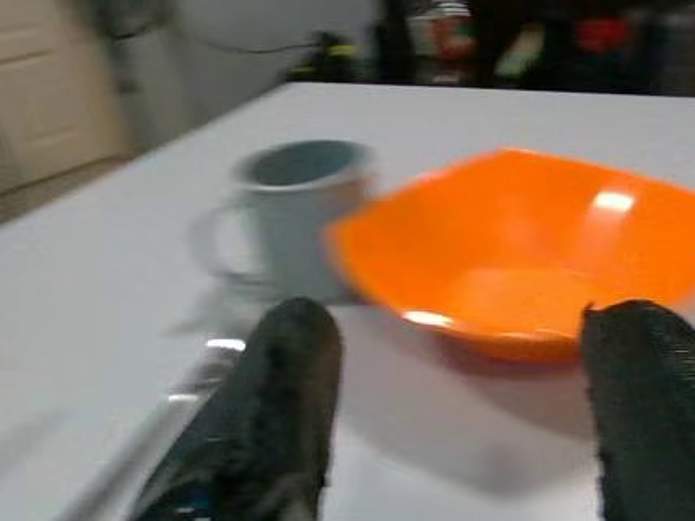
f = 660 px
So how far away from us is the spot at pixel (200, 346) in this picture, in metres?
It's about 0.380 metres away.
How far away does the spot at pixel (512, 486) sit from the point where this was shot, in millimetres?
275 millimetres.
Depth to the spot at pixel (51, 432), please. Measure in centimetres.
Approximately 34.3 centimetres.
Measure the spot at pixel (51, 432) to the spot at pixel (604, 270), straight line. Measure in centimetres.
About 31.4 centimetres.
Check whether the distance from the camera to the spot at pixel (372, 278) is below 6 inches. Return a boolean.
False
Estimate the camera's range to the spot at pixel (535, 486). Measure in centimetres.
I'd estimate 27.3 centimetres.
